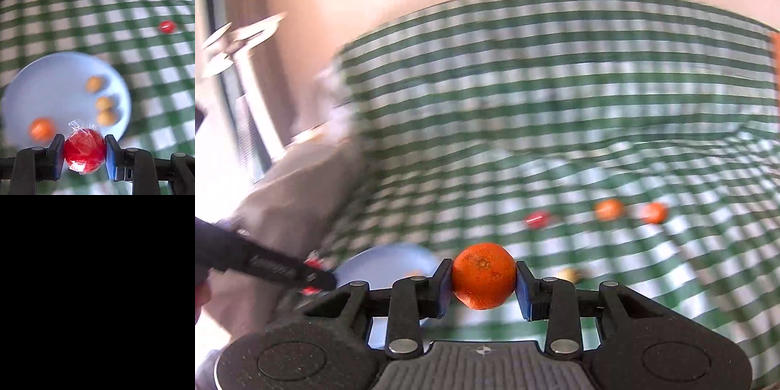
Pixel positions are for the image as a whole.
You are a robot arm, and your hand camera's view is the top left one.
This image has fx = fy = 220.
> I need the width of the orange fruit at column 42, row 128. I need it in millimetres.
38 millimeters
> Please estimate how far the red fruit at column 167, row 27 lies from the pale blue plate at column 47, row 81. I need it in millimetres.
279 millimeters
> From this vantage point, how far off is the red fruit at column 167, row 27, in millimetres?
438 millimeters
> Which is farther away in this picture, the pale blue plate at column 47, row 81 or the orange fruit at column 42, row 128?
the pale blue plate
